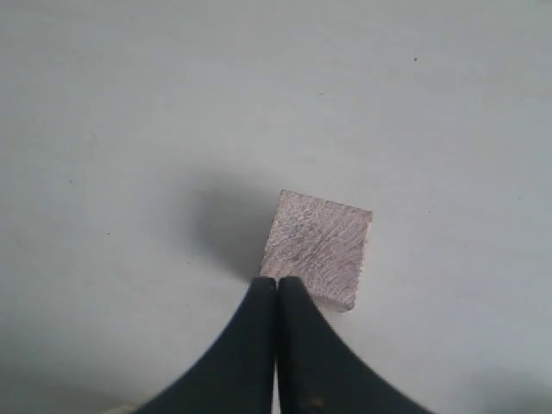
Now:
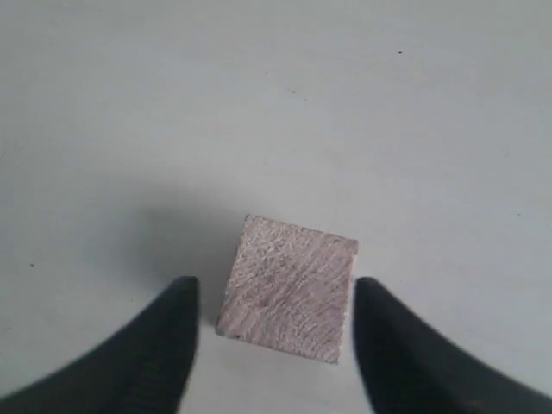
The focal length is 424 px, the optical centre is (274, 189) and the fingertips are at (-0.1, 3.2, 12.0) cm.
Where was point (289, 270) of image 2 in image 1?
[315, 233]
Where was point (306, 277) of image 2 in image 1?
[329, 239]
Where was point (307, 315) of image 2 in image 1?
[330, 268]
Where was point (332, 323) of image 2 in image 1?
[350, 274]
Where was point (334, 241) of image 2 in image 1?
[352, 212]
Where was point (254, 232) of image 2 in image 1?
[288, 204]
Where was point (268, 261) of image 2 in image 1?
[299, 226]
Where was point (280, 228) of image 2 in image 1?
[309, 201]
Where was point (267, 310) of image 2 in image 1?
[298, 264]
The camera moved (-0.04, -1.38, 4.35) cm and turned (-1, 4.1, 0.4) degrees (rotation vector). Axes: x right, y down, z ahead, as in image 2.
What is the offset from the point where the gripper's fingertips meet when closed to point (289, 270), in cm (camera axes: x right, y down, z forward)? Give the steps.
Match in image 1: (315, 233)
Lens distortion: small
Corrected for the turn = (315, 233) rotated by (1, -4.1, -0.4) degrees = (285, 225)
Disparity in y = 225 − 270 = -45 px
Pixels from centre = 225 − 189 = 36 px
Depth = (focal length × move down − pixels from centre × move ahead) / disparity = (424 × (-1.38) − 36 × 4.35) / (-45) = (-585.12 − 156.6) / (-45) = -741.72 / (-45) = 16.5 cm
Right of the camera = (x − centre x) × depth / focal length = (289 − 274) × 16.5 / 424 = 0.6 cm
Down from the camera = (y − centre y) × depth / focal length = (270 − 189) × 16.5 / 424 = 3.2 cm
From the fingertips = (right, down, depth) − fingertips = (0.6, 3.2, 16.5) − (-0.1, 3.2, 12.0) = (0.7, 0.0, 4.5) cm
Is that point where the fingertips would close? no
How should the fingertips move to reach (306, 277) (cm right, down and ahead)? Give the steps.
Match in image 1: (329, 239)
Lens distortion: small
Corrected for the turn = (329, 239) rotated by (1, -4.1, -0.4) degrees = (299, 231)
Disparity in y = 231 − 277 = -46 px
Pixels from centre = 231 − 189 = 42 px
Depth = (focal length × move down − pixels from centre × move ahead) / disparity = (424 × (-1.38) − 42 × 4.35) / (-46) = (-585.12 − 182.7) / (-46) = -767.82 / (-46) = 16.7 cm
Right of the camera = (x − centre x) × depth / focal length = (306 − 274) × 16.7 / 424 = 1.3 cm
Down from the camera = (y − centre y) × depth / focal length = (277 − 189) × 16.7 / 424 = 3.5 cm
From the fingertips = (right, down, depth) − fingertips = (1.3, 3.5, 16.7) − (-0.1, 3.2, 12.0) = (1.4, 0.3, 4.7) cm
Is that point where the fingertips would close? no
